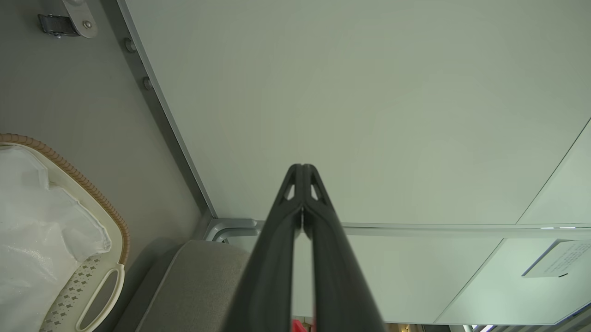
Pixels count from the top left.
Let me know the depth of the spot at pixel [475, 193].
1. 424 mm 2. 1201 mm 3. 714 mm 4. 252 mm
3
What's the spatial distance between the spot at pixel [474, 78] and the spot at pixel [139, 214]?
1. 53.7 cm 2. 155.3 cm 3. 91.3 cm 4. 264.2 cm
3
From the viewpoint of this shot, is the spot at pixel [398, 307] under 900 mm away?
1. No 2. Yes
1
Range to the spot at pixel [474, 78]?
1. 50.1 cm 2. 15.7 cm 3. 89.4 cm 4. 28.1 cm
1
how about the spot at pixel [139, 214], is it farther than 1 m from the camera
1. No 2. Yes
1
